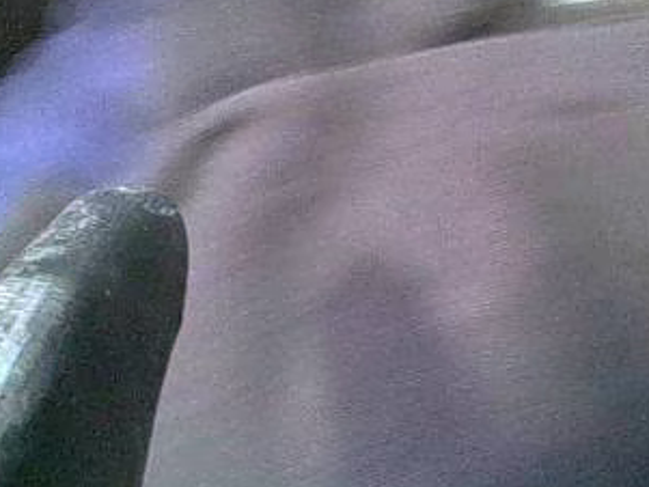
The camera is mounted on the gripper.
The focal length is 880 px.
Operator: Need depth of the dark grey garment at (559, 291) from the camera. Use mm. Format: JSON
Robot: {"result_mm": 125}
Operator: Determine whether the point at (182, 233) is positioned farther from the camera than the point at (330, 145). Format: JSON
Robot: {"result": false}
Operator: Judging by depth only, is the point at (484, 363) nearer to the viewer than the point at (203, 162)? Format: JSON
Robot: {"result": true}
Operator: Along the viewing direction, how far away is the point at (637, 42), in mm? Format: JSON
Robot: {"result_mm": 138}
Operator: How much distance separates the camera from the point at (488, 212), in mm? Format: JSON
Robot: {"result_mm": 134}
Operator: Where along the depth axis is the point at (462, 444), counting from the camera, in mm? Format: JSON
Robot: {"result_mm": 123}
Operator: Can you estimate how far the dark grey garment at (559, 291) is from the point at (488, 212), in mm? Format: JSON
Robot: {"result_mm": 17}
